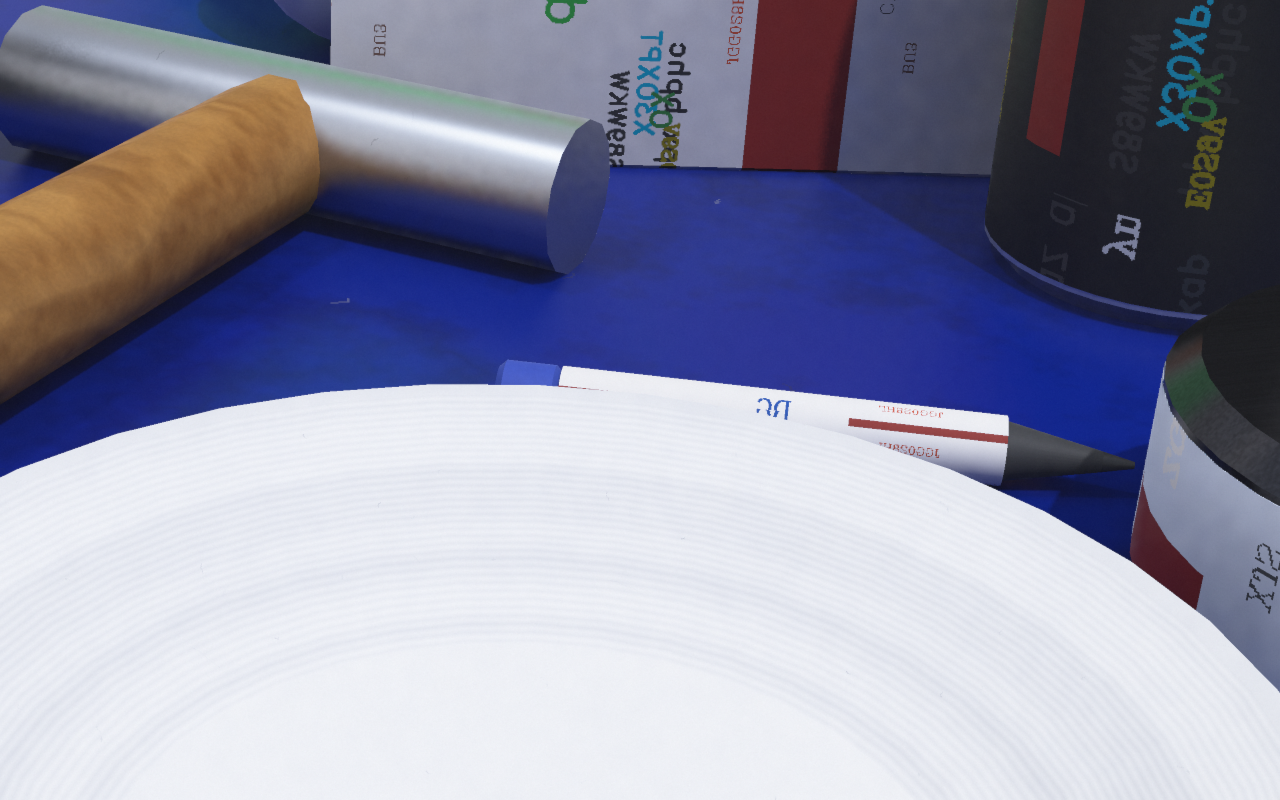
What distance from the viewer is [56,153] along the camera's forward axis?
41.1 centimetres

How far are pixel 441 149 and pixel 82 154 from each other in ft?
0.243

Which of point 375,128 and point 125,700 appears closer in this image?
point 125,700

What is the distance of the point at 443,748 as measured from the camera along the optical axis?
0.831 ft

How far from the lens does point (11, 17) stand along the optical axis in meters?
0.491

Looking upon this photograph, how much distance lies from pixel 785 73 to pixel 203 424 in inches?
7.18

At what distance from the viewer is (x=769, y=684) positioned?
0.268 meters

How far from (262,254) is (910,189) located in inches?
5.07

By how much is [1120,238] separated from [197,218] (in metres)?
0.152

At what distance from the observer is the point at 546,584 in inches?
10.99

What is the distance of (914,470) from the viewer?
0.931 ft

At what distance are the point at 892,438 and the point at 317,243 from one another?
119 mm

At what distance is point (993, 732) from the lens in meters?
0.254

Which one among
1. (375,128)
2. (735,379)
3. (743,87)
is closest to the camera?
(735,379)

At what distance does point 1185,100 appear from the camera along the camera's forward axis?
36.3 centimetres

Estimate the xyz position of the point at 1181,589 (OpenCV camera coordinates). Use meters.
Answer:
(0.068, 0.024, 0.283)

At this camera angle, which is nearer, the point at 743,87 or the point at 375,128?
the point at 375,128

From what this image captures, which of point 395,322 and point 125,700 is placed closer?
point 125,700

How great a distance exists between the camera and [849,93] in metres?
0.433

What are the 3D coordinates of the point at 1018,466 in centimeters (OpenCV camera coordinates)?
(5.4, 1.0, 32.3)

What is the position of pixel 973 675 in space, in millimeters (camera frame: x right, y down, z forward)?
(39, 32, 261)

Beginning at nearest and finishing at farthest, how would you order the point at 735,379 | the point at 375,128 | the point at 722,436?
1. the point at 722,436
2. the point at 735,379
3. the point at 375,128

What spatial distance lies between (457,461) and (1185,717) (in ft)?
0.318
